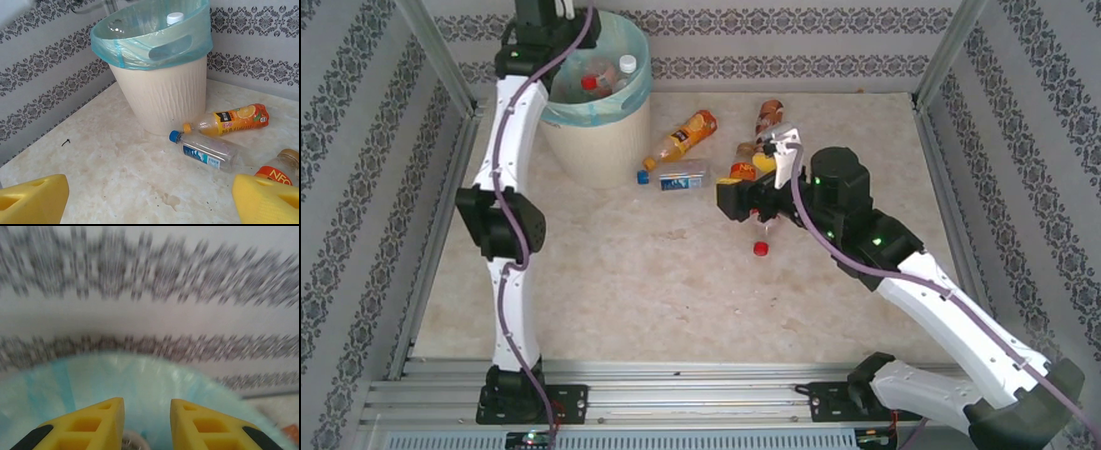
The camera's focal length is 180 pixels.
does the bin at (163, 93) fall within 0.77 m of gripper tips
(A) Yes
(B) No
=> A
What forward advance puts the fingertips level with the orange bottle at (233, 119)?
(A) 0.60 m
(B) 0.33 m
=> B
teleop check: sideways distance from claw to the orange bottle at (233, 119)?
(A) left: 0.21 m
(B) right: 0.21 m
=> B
